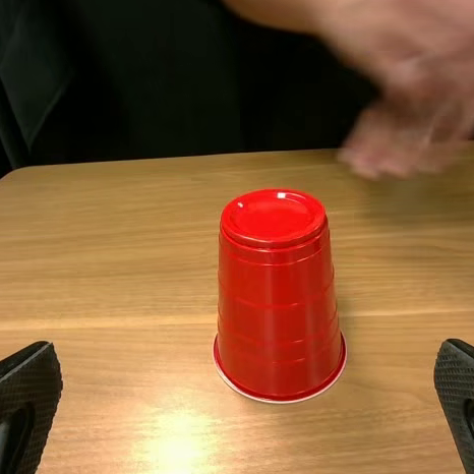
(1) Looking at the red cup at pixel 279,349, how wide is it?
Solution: roughly 6.8 centimeters
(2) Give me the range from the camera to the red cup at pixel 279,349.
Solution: roughly 23.0 centimeters
